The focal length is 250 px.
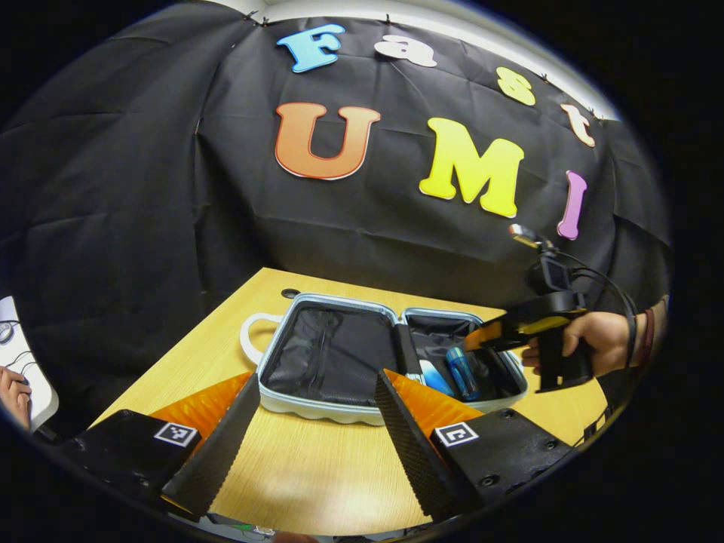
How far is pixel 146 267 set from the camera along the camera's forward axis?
47.6cm

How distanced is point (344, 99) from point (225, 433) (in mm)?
802

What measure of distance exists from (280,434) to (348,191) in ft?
2.09

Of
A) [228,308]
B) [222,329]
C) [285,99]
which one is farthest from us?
[285,99]

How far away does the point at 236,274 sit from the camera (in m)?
0.71

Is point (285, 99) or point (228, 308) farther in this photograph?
point (285, 99)

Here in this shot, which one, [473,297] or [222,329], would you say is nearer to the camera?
[222,329]

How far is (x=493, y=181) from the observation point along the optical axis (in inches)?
23.93

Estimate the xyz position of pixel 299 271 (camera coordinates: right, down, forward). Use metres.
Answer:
(-0.194, -0.001, 0.722)

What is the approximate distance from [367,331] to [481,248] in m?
0.49

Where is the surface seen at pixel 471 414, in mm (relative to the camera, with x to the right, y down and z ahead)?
(54, 73, 83)

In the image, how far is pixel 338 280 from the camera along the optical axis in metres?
0.73

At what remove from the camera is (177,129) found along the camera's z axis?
40.3 cm

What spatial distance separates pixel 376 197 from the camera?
63.7 cm

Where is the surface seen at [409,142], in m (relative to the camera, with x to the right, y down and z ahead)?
(0.152, -0.413, 0.580)

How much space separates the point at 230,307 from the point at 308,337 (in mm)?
200

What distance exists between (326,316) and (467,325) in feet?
1.15

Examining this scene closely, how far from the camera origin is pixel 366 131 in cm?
57.0

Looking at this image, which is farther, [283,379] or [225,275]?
[225,275]

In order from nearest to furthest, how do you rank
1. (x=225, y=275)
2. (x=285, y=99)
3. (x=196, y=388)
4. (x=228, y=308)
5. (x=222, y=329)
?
(x=196, y=388) < (x=222, y=329) < (x=228, y=308) < (x=285, y=99) < (x=225, y=275)

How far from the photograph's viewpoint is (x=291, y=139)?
56.7 centimetres

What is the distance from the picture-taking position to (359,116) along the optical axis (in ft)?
1.81

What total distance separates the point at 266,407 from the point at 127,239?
598 mm
